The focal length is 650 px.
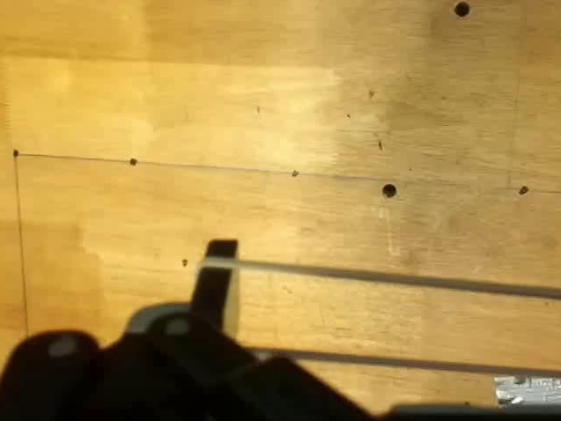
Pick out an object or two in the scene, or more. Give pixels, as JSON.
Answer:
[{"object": "rubber band", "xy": [428, 282]}]

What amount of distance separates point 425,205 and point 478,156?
0.163ft

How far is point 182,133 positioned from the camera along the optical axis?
0.482 metres

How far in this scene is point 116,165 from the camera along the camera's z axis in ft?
1.645

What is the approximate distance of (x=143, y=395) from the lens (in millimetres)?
115

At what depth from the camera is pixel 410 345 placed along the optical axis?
1.585ft

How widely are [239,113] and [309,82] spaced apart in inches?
2.24

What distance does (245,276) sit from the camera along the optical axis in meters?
0.501

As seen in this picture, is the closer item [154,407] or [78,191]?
[154,407]

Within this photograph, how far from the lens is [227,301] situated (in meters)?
0.130

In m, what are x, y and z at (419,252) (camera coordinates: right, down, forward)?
(0.099, 0.030, 0.463)

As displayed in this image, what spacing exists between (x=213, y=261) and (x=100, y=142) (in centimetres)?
38.0

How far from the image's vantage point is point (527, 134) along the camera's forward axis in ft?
1.391

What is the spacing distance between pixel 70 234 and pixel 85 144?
77mm

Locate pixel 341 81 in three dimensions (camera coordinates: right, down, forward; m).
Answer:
(0.042, -0.090, 0.444)

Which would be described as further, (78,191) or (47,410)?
(78,191)

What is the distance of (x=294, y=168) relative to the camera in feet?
1.538

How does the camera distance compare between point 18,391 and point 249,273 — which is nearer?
point 18,391
